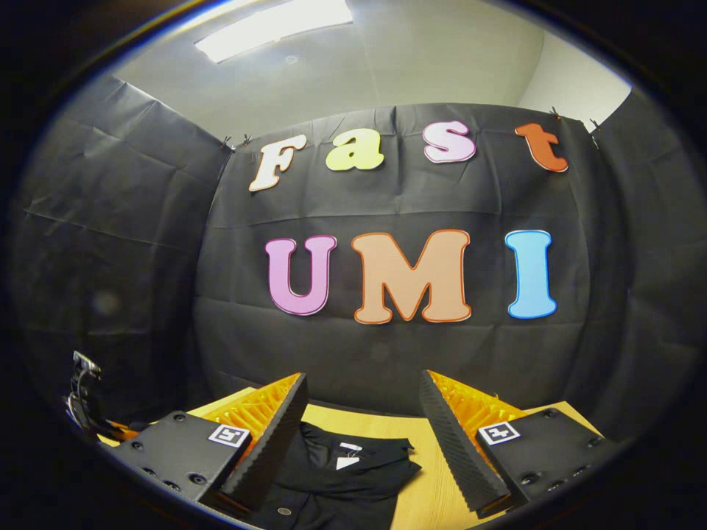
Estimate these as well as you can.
Need depth of the shirt at pixel (342, 470) from the camera. (Unit: mm) No need to be exact. Answer: 308
The point at (303, 435) vs the point at (347, 396): is the first one nearer the camera? Answer: Yes.
Check the photo: how much farther is the point at (389, 235) than the point at (469, 288), in mm? No need to be exact. Answer: 104
Check which of the point at (551, 278) and the point at (415, 183) is farther from the camera. Answer: point at (415, 183)
